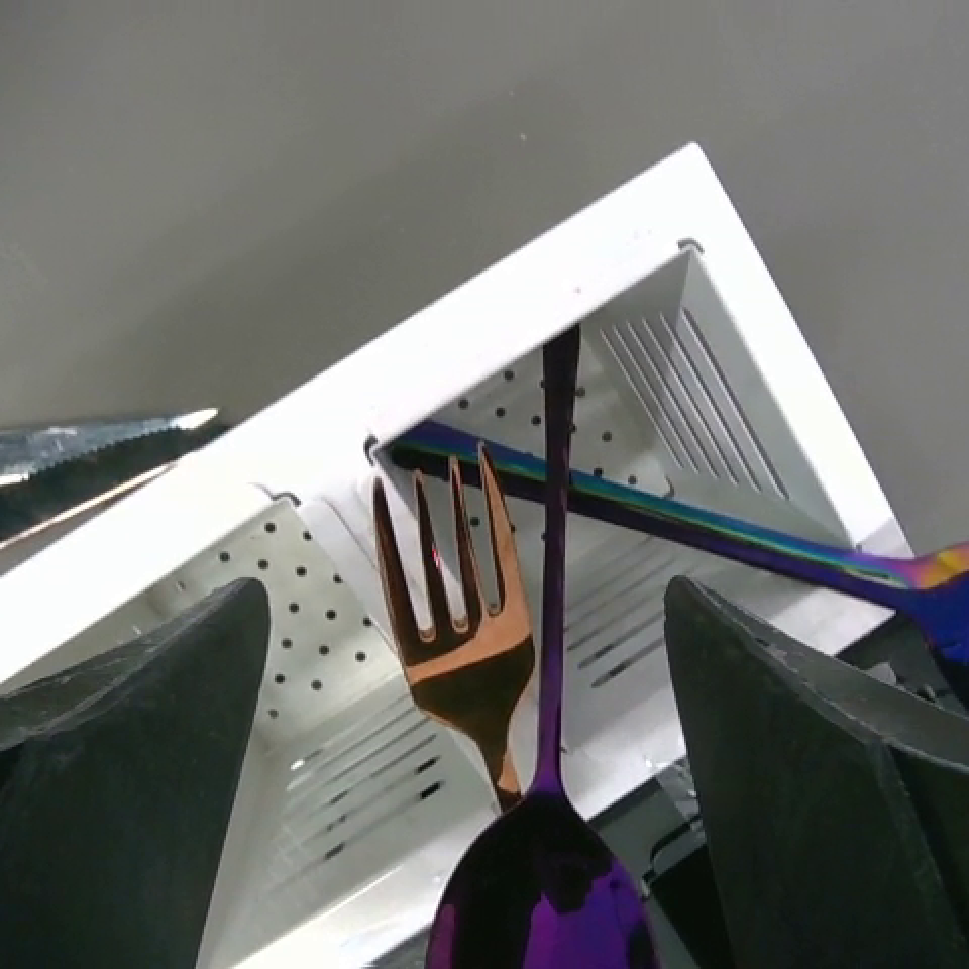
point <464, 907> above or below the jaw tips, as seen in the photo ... Below.
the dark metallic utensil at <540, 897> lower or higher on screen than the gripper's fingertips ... Lower.
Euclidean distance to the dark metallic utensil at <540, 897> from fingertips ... 0.05 metres.
